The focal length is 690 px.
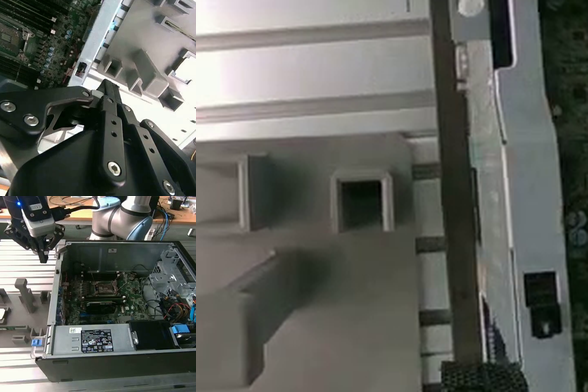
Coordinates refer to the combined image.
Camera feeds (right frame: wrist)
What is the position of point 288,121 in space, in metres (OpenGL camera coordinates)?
(-0.056, 0.041, -0.375)

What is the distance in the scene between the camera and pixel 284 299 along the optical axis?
33.0 centimetres

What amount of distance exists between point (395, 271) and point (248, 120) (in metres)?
0.12

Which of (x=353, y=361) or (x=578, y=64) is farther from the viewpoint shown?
(x=353, y=361)

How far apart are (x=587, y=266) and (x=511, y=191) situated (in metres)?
0.17

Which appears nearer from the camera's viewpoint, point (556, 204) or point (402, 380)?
point (556, 204)

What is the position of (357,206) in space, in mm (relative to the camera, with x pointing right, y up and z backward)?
(-17, -5, -356)

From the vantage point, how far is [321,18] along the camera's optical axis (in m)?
0.37

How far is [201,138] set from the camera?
0.38 metres

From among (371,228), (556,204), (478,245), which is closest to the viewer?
(556,204)

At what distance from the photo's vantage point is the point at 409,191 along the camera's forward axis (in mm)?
370

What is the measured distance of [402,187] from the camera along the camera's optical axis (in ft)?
1.21

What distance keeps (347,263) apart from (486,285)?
98mm

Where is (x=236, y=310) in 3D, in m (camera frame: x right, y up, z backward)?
(-0.051, -0.037, -0.236)

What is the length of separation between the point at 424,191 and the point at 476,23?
0.17m

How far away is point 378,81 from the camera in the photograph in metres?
0.37

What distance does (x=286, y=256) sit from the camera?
1.199 feet

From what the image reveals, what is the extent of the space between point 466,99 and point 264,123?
112 millimetres

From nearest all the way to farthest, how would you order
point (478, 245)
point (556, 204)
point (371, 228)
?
point (556, 204), point (478, 245), point (371, 228)

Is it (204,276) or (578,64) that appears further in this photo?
(204,276)

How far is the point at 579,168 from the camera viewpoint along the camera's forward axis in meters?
0.35

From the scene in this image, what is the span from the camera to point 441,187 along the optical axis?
1.181ft

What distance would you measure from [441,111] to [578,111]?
0.07m
